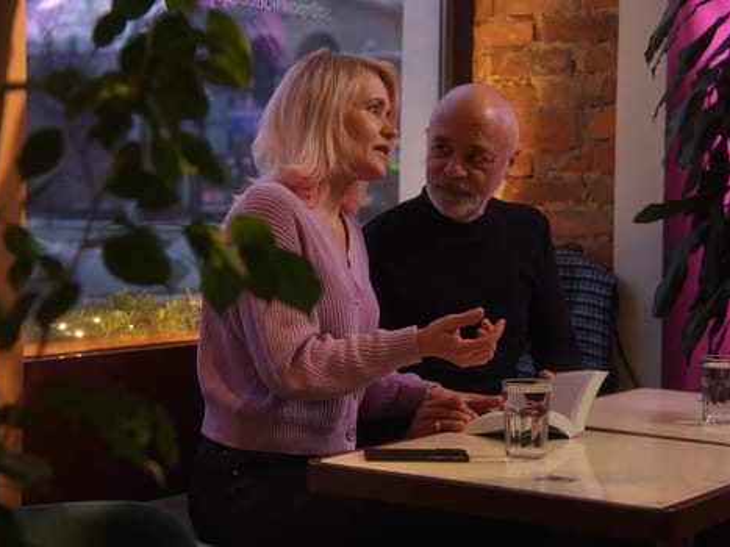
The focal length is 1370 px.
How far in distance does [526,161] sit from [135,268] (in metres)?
4.08

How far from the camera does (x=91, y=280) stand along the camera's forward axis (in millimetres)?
3169

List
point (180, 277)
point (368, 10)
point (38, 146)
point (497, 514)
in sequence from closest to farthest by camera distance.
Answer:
point (38, 146), point (497, 514), point (180, 277), point (368, 10)

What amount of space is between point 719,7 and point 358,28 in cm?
115

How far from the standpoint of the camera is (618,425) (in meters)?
2.56

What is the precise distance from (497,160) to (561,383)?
3.22ft

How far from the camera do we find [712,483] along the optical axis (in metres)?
2.00

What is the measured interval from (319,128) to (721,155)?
1.54 metres

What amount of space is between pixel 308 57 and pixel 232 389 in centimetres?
74

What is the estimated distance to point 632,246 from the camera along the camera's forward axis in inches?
173

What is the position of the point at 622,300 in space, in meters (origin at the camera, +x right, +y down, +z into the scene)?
(0.83, 0.09, 4.41)

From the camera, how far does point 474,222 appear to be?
3437mm

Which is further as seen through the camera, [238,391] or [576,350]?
[576,350]

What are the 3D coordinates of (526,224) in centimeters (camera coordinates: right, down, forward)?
(41, -13, 351)

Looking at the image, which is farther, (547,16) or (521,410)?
(547,16)

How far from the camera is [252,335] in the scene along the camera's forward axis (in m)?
2.57

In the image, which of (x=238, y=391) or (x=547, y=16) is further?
(x=547, y=16)

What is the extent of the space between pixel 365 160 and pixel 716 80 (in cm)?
139

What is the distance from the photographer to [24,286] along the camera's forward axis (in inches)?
25.9

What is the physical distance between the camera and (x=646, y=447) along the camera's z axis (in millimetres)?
2314

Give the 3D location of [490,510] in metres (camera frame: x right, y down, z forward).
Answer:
(0.18, 0.34, 1.95)

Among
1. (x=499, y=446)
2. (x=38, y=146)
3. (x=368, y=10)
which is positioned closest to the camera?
(x=38, y=146)

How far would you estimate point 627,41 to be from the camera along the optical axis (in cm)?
437
